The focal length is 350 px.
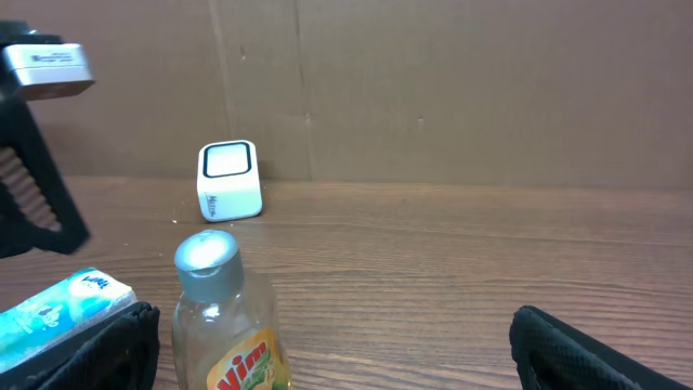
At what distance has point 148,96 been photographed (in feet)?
2.113

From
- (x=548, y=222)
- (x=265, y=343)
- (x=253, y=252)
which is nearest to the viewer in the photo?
(x=265, y=343)

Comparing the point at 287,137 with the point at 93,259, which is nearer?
the point at 93,259

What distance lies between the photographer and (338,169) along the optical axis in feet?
2.097

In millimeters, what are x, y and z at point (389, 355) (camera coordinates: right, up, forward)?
(39, -140, 301)

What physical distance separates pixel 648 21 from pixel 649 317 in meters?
0.395

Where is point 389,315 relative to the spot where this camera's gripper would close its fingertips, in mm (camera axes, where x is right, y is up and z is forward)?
(45, -84, 248)

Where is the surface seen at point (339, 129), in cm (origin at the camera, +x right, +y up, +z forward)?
(-0.7, 11.1, 60.8)

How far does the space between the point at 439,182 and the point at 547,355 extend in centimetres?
55.5

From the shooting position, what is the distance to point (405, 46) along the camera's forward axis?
21.00 inches

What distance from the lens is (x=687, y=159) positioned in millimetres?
532

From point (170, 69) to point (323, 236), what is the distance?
16.30 inches

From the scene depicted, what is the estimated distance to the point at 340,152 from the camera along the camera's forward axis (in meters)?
0.625

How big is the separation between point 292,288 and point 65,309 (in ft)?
0.692

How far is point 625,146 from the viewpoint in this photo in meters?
0.540

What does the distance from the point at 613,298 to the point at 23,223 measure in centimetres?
47.3

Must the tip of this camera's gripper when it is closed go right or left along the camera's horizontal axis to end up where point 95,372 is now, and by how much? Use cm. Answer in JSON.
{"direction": "left", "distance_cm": 5.0}

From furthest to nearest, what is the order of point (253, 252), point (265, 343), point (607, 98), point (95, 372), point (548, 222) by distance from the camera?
point (607, 98)
point (548, 222)
point (253, 252)
point (265, 343)
point (95, 372)

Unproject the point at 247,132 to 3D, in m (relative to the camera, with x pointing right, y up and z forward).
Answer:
(-0.175, 0.111, 0.640)

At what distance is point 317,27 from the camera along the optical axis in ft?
1.783

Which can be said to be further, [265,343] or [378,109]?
[378,109]

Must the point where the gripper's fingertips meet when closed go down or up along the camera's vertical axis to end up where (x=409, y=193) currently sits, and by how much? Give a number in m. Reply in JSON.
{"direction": "up", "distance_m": 0.035}

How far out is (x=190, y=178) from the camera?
69.5 cm

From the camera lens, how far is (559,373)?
2.98 inches

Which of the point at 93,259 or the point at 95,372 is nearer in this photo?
the point at 95,372

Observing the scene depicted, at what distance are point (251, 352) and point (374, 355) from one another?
14.9 centimetres

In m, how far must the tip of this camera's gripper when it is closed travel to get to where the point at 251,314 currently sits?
0.106
